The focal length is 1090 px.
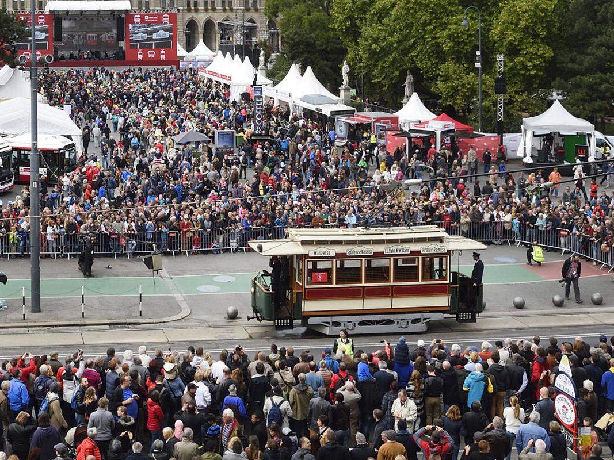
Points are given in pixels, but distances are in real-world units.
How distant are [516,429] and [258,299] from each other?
11925 mm

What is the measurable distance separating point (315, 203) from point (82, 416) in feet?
74.5

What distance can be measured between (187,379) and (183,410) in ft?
7.88

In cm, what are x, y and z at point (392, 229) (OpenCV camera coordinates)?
(219, -2, 2808)

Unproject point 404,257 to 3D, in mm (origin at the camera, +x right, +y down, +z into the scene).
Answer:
(2471, 705, 27561)

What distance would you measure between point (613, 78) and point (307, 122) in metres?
16.4

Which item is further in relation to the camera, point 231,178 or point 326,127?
point 326,127

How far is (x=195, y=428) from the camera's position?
16.9m

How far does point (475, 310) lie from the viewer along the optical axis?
28.6 meters

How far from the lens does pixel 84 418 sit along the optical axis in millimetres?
17668

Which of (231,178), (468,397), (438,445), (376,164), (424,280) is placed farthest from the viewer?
(376,164)

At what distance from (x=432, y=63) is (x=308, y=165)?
18.9 meters

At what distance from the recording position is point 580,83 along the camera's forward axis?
2266 inches

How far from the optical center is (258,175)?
146 feet

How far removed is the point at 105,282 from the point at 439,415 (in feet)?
55.8

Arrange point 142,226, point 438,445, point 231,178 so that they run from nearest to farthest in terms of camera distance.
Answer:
point 438,445, point 142,226, point 231,178

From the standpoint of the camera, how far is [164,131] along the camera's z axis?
188 ft

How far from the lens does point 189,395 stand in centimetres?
1724

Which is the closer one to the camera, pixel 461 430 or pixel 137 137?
pixel 461 430

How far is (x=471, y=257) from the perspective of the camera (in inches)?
1457

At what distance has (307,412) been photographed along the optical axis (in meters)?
18.1

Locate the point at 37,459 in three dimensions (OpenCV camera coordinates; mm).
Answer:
(-3721, 3161, 15011)

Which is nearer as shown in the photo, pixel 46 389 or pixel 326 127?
pixel 46 389
